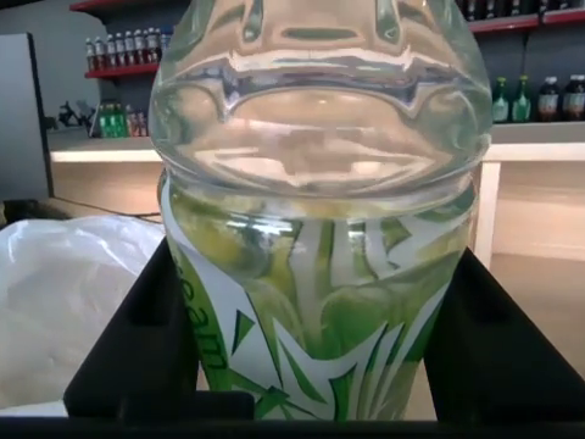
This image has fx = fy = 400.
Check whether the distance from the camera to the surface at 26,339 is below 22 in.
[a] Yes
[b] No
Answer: a
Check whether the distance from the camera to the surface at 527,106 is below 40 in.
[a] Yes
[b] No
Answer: b
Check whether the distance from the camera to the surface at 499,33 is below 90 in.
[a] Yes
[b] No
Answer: a
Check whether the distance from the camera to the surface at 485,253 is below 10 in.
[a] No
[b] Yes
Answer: a
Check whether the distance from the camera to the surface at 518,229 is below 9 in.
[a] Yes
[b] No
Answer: b
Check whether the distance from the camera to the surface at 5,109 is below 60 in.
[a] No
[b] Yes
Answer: b
